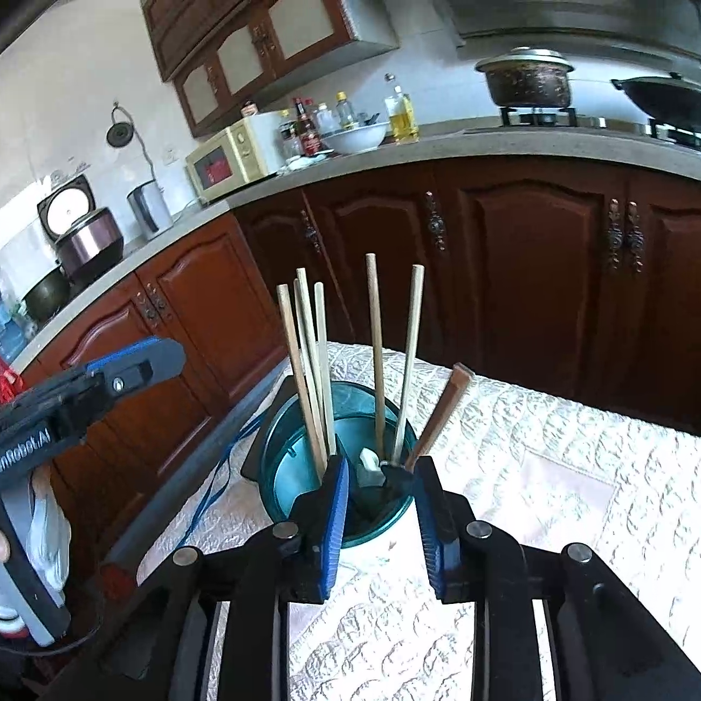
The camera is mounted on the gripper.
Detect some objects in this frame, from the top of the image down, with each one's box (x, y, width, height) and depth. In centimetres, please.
1. red sauce bottle: [294, 98, 28, 58], 93.7 cm
2. white microwave oven: [186, 112, 99, 91], 100.9 cm
3. white bowl: [322, 121, 67, 34], 68.0 cm
4. wooden chopstick: [390, 264, 34, 199], 18.7 cm
5. wooden chopstick: [294, 279, 33, 177], 24.7 cm
6. wooden chopstick: [314, 281, 23, 175], 25.7 cm
7. wooden chopstick: [404, 363, 70, 109], 15.1 cm
8. green plastic bucket: [258, 381, 159, 167], 25.9 cm

